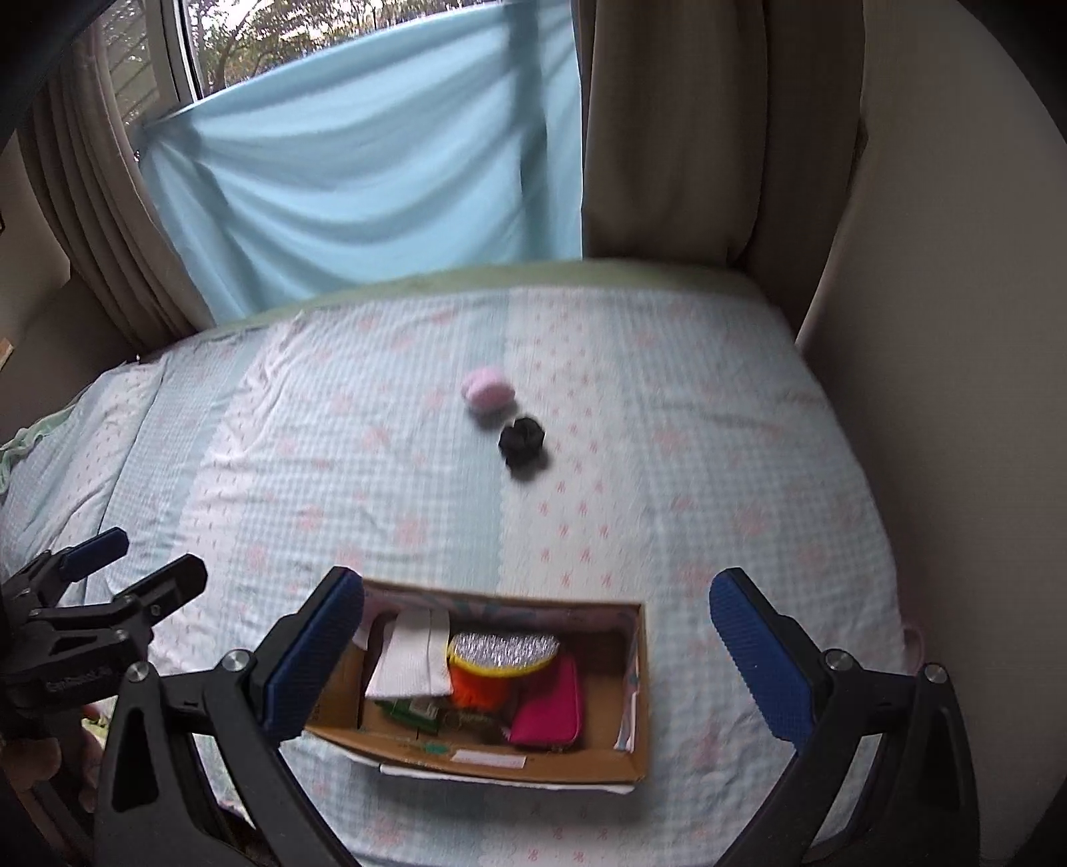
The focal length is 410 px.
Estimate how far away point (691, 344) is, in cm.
64.2
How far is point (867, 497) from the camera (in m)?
0.445
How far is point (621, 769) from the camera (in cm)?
26.9
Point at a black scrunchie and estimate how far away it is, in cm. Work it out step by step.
Position in the image: (524, 437)
Edges: (502, 454), (543, 429)
Span in the image = sqrt((543 - 502)^2 + (454 - 429)^2) = 48 px
Physical span: about 6.3 cm
Depth = focal length * physical span / span in the image = 410 * 6.3 / 48 = 53.8 cm
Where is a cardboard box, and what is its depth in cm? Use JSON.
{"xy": [601, 633], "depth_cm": 41.1}
